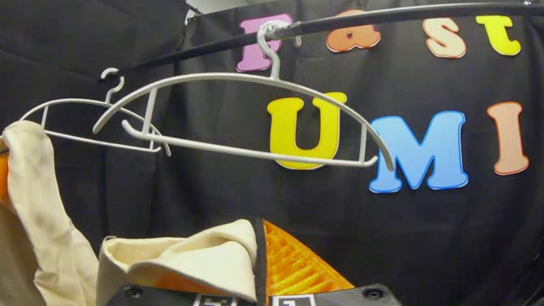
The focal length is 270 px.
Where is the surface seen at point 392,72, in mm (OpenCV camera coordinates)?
(466, -330, 877)

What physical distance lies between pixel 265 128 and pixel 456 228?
0.84m

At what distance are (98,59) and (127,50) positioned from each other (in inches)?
6.58

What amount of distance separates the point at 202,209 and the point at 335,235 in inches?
19.94

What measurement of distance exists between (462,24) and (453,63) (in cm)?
25.4

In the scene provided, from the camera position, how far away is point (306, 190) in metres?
0.89

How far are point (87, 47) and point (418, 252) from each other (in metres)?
1.49

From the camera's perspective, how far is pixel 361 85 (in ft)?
3.00

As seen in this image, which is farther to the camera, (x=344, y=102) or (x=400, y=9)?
(x=344, y=102)

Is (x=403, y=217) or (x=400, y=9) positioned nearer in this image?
(x=400, y=9)

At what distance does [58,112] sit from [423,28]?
148.2cm

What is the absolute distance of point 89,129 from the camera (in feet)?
2.66

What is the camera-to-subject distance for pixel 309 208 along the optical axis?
87.5 centimetres

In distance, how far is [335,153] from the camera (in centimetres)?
91.5

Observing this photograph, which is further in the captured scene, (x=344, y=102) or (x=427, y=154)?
(x=344, y=102)

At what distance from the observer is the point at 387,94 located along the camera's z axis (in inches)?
34.42

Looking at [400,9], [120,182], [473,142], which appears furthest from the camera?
[120,182]

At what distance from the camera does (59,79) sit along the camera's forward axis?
2.231ft

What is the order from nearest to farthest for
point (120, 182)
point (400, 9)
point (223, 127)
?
1. point (400, 9)
2. point (120, 182)
3. point (223, 127)

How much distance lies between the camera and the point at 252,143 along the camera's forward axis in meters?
1.03

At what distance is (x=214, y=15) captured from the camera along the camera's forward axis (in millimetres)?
1198

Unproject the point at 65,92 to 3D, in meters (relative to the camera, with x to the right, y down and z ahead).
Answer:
(-0.752, -0.214, 0.709)

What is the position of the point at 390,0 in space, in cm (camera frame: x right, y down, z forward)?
(56.6, -75.6, 91.1)
